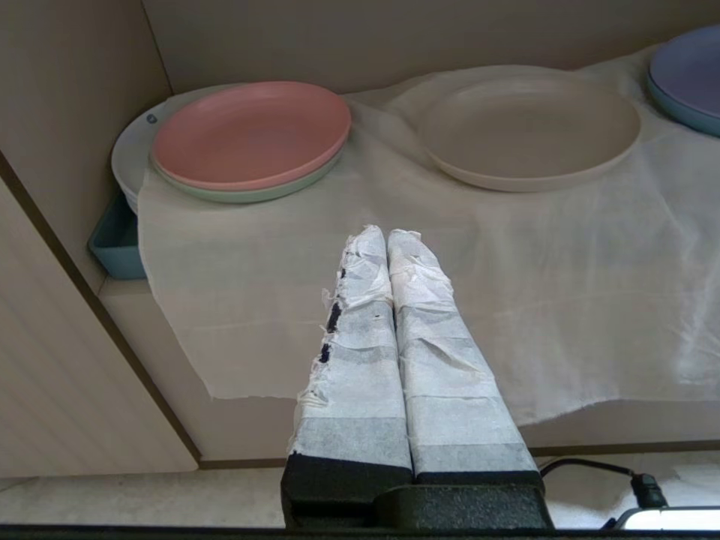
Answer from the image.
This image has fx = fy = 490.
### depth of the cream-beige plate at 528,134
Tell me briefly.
Close to 485 millimetres.

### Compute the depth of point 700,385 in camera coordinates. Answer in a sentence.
Its depth is about 472 millimetres.

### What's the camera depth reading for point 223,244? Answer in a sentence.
It's roughly 437 millimetres from the lens.

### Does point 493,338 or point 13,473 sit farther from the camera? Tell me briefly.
Farther: point 13,473

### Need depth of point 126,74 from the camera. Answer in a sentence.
It's roughly 560 millimetres from the lens.

